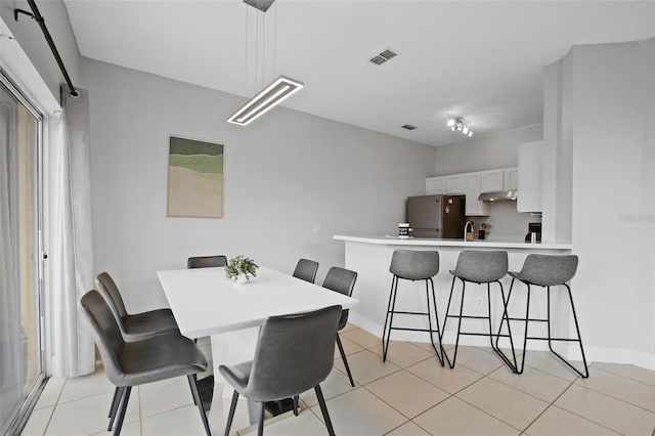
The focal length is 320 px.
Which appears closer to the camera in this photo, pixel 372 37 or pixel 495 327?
pixel 372 37

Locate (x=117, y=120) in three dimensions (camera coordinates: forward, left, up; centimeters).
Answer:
(318, 211, 98)

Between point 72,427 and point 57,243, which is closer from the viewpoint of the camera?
point 72,427

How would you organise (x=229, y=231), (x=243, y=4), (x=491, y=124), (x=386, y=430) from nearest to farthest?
1. (x=386, y=430)
2. (x=243, y=4)
3. (x=229, y=231)
4. (x=491, y=124)

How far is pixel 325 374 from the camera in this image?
158 cm

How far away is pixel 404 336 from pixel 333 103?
2.99 meters

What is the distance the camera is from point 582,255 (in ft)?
9.44

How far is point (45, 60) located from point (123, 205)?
1526 mm

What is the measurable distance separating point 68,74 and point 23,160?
2.32ft

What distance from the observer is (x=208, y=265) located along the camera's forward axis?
3.32m

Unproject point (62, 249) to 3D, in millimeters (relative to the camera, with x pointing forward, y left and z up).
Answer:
(2453, 2049, -242)

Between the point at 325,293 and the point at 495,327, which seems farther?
the point at 495,327

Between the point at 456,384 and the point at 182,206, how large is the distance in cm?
316

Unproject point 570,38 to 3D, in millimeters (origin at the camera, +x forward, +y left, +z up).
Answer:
(2740, -2103, 1554)

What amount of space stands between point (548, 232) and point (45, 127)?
4.54 metres

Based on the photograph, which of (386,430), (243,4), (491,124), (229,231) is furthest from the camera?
(491,124)

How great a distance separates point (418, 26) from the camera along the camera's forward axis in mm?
2551

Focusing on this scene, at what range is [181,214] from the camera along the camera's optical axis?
11.5ft

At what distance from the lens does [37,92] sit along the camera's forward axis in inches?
80.1

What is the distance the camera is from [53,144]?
245cm

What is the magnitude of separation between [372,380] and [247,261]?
1361 mm

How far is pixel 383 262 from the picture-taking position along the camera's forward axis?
11.1 feet

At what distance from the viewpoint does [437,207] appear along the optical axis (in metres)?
5.35
